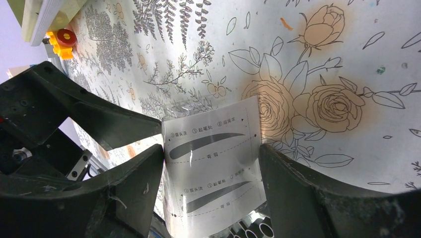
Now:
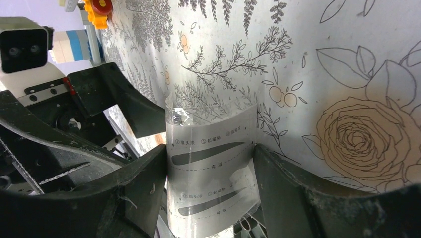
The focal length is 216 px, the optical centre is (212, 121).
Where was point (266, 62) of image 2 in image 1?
[201, 67]
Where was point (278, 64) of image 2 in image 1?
[209, 66]
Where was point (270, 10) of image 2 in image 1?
[197, 30]
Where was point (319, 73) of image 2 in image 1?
[233, 68]
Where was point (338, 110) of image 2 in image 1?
[249, 91]
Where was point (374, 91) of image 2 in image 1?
[263, 74]
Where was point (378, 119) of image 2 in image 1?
[269, 91]
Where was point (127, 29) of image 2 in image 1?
[93, 57]
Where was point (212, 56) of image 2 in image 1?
[165, 69]
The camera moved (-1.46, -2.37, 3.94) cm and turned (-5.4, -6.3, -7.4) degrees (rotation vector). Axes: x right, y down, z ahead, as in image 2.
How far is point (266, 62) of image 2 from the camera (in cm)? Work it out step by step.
In image 1: (201, 67)
Lens distortion: small
Without the rotation = (201, 67) rotated by (5.4, 6.3, 7.4) degrees = (233, 45)
Disparity in x = 233 - 266 = -33 px
Pixels from centre = 233 - 212 = 21 px
Depth = (focal length * move right - pixels from centre * move ahead) / disparity = (216 * (-1.46) - 21 * 3.94) / (-33) = (-315.36 - 82.74) / (-33) = -398.1 / (-33) = 12.1 cm
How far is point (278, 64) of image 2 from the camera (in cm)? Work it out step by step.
In image 1: (209, 66)
Lens distortion: small
Without the rotation = (209, 66) rotated by (5.4, 6.3, 7.4) degrees = (242, 45)
Disparity in x = 242 - 278 = -36 px
Pixels from centre = 242 - 212 = 30 px
Depth = (focal length * move right - pixels from centre * move ahead) / disparity = (216 * (-1.46) - 30 * 3.94) / (-36) = (-315.36 - 118.2) / (-36) = -433.56 / (-36) = 12.0 cm
